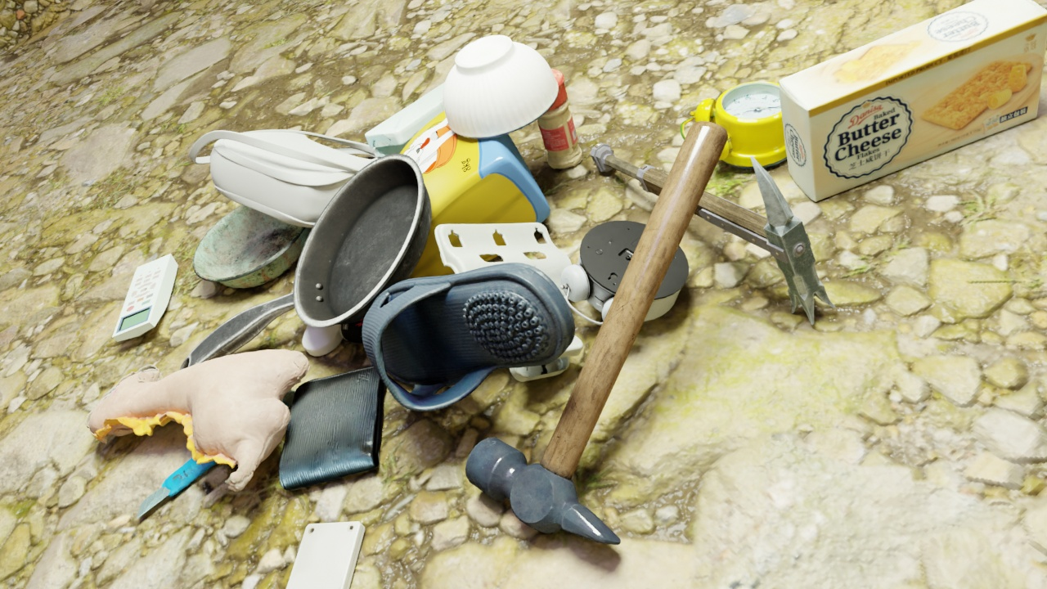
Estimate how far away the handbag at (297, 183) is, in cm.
91.1
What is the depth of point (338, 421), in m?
0.660
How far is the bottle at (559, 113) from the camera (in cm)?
81.8
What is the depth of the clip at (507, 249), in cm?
65.6
